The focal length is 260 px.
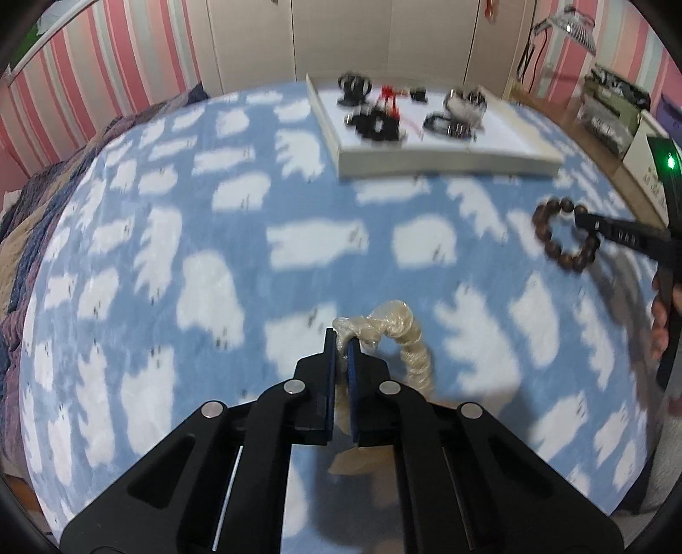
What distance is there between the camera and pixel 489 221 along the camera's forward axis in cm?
21.9

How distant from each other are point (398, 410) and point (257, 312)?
0.123 metres

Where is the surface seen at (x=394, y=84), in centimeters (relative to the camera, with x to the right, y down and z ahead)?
(9.1, -31.8, 35.6)

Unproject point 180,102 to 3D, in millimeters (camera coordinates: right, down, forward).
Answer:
(-770, -819, 893)

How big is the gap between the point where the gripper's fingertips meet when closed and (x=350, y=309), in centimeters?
4.2

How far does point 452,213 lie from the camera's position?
221 mm

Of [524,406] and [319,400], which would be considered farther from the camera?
[524,406]

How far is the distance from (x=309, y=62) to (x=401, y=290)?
43.49 inches

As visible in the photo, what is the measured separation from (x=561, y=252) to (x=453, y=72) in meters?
1.222

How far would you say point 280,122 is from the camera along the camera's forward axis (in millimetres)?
296

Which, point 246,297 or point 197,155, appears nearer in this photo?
point 246,297

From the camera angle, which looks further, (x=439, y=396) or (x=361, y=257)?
(x=361, y=257)

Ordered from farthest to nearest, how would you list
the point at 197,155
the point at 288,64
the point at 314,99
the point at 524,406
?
the point at 288,64
the point at 314,99
the point at 197,155
the point at 524,406

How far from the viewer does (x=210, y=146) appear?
0.267 metres

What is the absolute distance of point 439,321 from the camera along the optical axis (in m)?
0.168

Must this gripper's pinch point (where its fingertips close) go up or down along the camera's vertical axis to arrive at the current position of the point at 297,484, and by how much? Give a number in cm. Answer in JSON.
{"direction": "down", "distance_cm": 8.6}

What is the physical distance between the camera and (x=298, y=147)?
0.265 m

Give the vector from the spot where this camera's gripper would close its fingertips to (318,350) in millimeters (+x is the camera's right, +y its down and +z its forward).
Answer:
(-13, 13, 26)

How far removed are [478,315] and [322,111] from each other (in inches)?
9.99

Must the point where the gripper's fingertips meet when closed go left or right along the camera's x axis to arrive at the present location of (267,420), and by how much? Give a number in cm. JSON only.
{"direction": "left", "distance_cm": 2.0}

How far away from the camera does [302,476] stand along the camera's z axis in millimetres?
115

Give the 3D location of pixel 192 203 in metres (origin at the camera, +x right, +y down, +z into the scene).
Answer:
(-0.142, -0.065, 0.217)

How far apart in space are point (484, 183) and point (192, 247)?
29.8 cm

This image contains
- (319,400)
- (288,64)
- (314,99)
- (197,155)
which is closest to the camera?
(319,400)

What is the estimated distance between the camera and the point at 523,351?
0.506 ft

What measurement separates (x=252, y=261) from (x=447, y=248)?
15.2cm

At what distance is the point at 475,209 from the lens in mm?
226
